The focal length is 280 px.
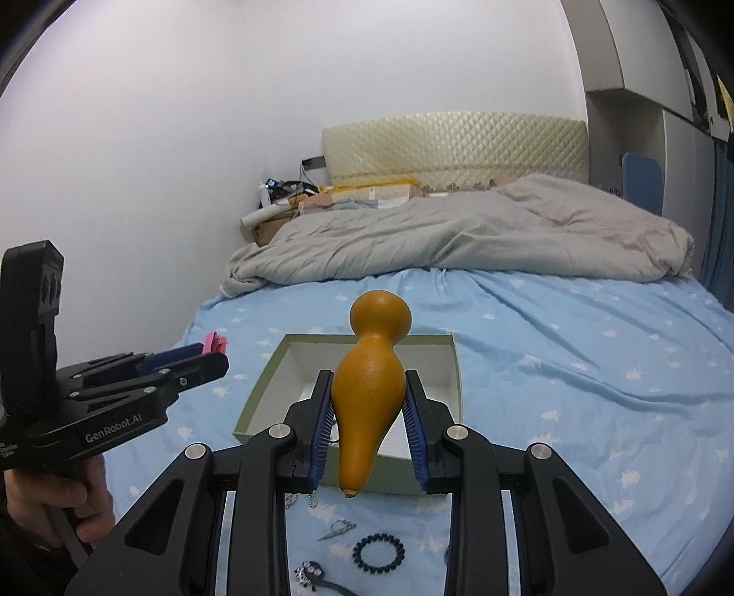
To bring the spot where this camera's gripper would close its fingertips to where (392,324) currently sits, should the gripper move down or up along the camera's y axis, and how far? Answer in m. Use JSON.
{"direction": "up", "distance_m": 0.029}

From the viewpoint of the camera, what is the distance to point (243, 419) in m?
0.290

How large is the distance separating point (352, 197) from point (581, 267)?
1.188m

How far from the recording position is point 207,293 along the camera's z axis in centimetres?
132.1

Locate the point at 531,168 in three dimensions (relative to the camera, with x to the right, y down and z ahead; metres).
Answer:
(1.031, -0.858, 1.368)

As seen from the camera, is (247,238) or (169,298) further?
(247,238)

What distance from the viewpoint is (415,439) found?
81 millimetres

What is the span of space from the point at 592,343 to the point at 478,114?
154.2 cm

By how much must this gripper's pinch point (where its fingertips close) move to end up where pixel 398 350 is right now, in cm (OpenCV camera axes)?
(4.6, 2.4, 25.6)

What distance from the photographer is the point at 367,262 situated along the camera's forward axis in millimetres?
744

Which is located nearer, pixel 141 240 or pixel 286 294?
pixel 286 294

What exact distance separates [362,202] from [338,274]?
2.650 ft

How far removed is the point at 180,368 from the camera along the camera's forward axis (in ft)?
0.464

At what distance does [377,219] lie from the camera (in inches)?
43.13

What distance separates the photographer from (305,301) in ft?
2.333

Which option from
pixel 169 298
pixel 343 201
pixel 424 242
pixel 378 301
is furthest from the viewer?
pixel 343 201

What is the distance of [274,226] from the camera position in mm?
1621

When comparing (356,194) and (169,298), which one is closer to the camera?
(169,298)

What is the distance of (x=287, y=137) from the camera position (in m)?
1.682

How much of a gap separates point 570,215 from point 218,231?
1.668m

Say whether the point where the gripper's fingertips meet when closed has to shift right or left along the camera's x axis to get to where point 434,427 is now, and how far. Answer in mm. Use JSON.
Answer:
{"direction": "right", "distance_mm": 20}

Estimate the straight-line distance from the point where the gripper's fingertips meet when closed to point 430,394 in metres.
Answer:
0.306

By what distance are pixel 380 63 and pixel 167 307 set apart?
73.62 inches

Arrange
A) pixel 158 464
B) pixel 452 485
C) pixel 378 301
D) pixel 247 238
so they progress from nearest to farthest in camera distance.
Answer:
pixel 452 485, pixel 378 301, pixel 158 464, pixel 247 238

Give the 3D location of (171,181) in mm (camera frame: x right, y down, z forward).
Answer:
(-906, -591, 1004)

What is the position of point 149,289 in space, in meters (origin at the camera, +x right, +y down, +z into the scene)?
(-0.924, -0.076, 0.958)

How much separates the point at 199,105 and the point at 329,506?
1.770m
